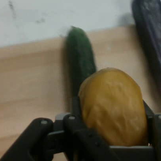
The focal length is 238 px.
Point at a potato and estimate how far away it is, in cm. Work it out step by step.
Pixel: (113, 106)
Opposite edges: (81, 113), (143, 104)
Size in the image = √((143 − 81)² + (113 − 104)²) = 63 px
Actual size ≈ 3.9 cm
Depth = focal length × actual size ÷ size in the image = 238 × 3.9 ÷ 63 = 14.7 cm
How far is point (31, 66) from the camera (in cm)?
35.8
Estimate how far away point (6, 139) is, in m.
0.32
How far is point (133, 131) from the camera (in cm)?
13.5
